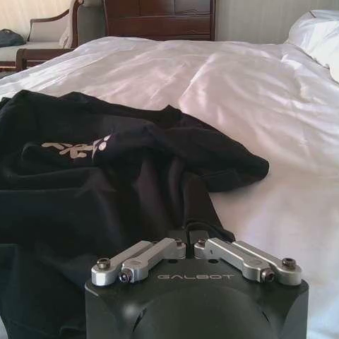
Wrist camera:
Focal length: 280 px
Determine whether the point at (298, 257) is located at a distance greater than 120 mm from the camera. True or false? true
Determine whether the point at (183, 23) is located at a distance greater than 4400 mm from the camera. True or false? false
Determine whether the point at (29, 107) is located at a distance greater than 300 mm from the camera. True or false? true
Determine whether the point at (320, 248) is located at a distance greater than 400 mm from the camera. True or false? false
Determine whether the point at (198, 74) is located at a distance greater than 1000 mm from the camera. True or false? false
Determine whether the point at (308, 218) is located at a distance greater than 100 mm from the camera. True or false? true
